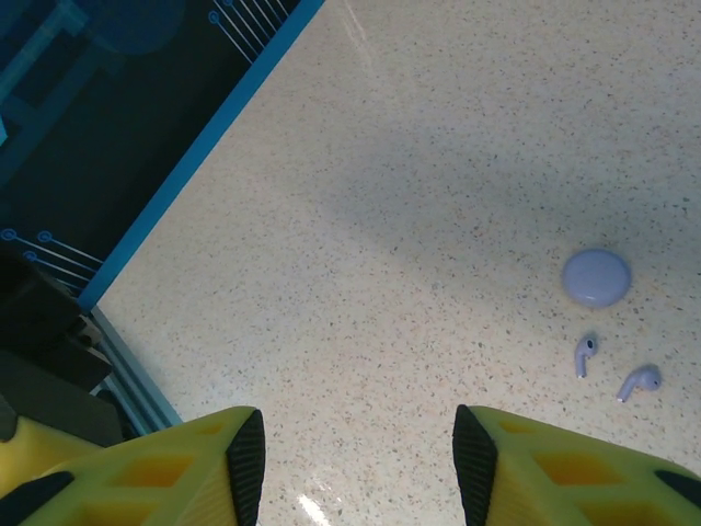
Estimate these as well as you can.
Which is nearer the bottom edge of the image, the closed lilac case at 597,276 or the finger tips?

the finger tips

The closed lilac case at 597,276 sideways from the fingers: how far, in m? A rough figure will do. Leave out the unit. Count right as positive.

0.19

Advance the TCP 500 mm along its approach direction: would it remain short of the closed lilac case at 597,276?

no

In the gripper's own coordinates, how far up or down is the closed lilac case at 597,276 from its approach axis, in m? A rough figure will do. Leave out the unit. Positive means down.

0.09

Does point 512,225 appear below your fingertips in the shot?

no

